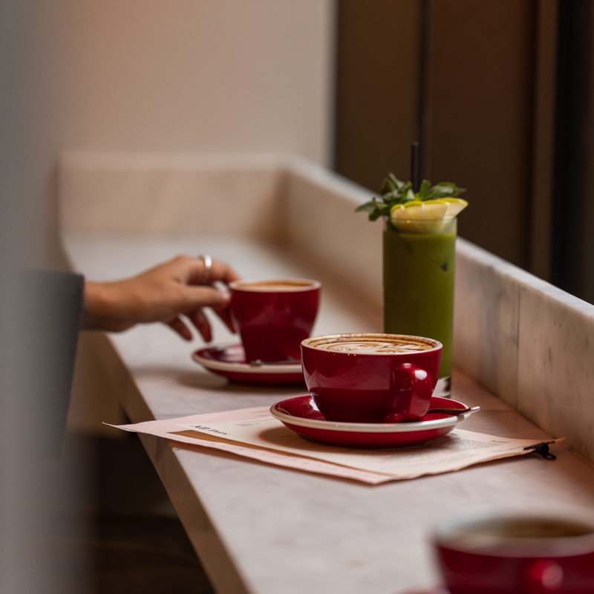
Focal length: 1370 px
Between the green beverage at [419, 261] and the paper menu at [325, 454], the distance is 23.1 cm.
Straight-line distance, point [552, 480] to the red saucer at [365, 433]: 13.8 cm.
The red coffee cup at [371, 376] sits 100.6 cm from the camera.
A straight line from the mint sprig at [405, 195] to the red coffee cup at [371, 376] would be 24.5 cm long.
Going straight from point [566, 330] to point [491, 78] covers 51.8 cm.
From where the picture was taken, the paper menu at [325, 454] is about 101.3 cm away.
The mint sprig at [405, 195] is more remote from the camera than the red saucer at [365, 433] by 19.6 cm.
